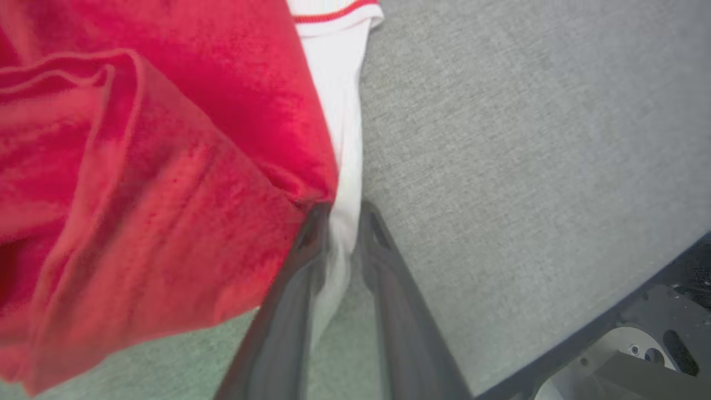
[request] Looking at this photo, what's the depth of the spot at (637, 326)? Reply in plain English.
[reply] The spot at (637, 326) sits 108 mm from the camera.
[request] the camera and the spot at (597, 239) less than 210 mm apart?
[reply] Yes.
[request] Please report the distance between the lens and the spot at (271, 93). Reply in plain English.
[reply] The spot at (271, 93) sits 102 mm from the camera.
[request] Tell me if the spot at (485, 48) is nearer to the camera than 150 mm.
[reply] Yes.
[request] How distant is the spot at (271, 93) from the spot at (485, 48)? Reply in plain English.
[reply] The distance separating the spot at (485, 48) and the spot at (271, 93) is roughly 89 mm.
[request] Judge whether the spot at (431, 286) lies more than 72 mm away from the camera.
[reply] Yes.
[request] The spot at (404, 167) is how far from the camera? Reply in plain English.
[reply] The camera sees the spot at (404, 167) at a depth of 105 mm.
